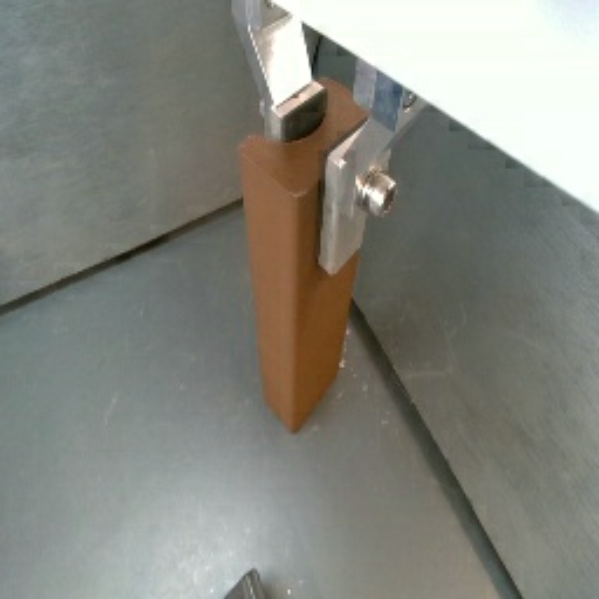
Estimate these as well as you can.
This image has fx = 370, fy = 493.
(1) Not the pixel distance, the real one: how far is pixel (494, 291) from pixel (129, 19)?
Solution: ~288 mm
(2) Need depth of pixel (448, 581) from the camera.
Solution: ~200 mm
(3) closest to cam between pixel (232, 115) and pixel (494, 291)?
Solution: pixel (494, 291)
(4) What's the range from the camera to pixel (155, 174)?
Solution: ~291 mm
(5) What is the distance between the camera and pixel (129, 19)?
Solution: ~269 mm
